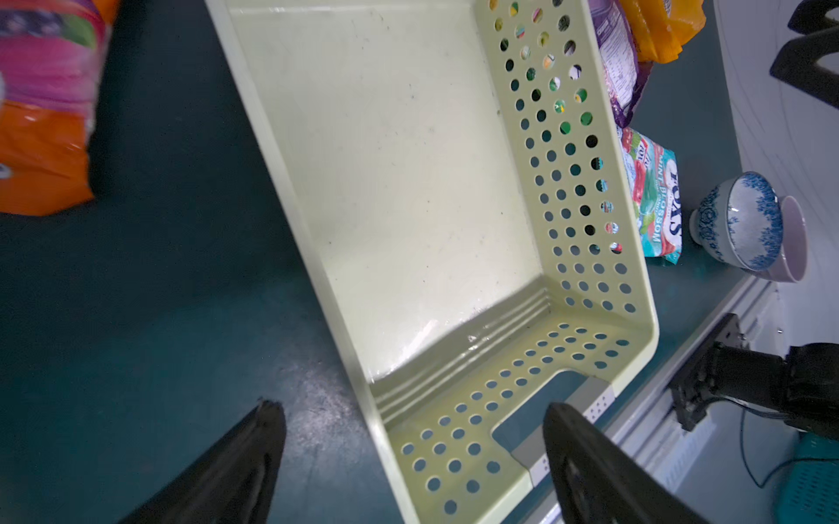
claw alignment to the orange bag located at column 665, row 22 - 24.9 cm to the right, 14.8 cm up.
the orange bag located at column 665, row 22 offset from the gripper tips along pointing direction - 29.3 cm.
